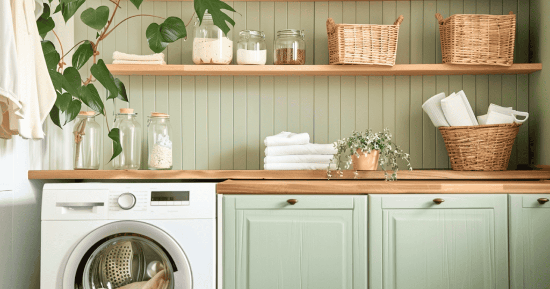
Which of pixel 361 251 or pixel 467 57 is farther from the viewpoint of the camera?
pixel 467 57

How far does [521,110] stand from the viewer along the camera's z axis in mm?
2107

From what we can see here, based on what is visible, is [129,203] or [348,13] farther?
[348,13]

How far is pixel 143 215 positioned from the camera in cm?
152

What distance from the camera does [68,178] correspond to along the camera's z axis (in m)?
1.70

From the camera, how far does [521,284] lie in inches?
60.2

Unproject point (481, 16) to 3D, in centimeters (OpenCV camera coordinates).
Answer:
(107, -66, 187)

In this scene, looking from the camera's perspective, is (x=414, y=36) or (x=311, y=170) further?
(x=414, y=36)

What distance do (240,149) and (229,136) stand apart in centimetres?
10

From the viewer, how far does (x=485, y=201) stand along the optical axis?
1535mm

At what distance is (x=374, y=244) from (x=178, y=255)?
0.83 metres

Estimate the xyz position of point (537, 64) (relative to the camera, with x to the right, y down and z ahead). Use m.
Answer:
(1.40, -0.43, 1.94)

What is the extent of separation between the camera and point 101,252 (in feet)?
5.12

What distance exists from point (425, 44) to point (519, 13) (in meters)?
0.55

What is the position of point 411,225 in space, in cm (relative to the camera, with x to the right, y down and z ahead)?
(58, 35, 154)

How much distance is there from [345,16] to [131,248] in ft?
5.61

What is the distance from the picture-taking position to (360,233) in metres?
1.55

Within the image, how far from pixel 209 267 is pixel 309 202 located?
1.64 feet

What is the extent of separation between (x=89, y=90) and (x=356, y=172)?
1320 mm

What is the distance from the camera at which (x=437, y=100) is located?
1938 mm

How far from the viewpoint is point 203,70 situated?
1961 millimetres
